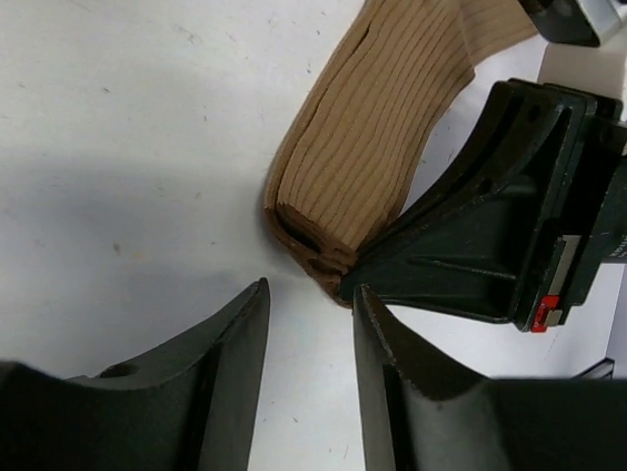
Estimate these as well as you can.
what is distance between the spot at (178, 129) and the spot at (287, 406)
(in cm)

Close to 13.9cm.

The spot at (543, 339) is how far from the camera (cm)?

Its depth is about 43.3cm.

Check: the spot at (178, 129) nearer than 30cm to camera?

yes

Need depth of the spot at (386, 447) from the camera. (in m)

Estimated at 0.064m.

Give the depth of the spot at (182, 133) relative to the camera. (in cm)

Around 15.7cm.

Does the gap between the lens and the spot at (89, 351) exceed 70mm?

yes

